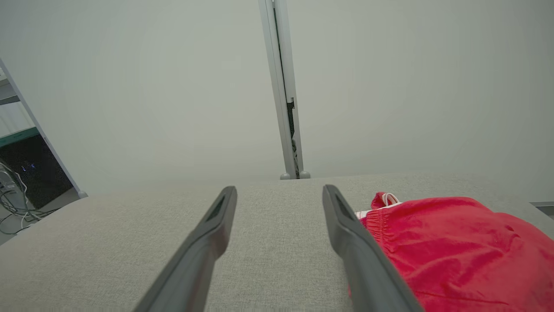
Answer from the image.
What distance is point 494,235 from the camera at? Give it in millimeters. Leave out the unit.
200

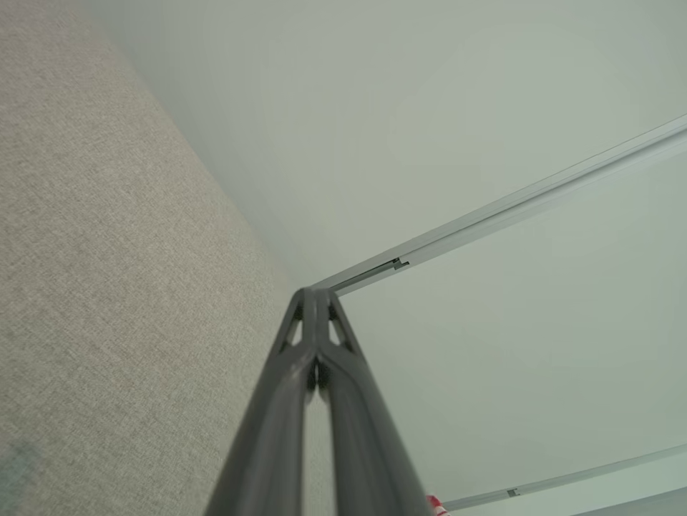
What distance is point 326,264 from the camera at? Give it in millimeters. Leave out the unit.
792

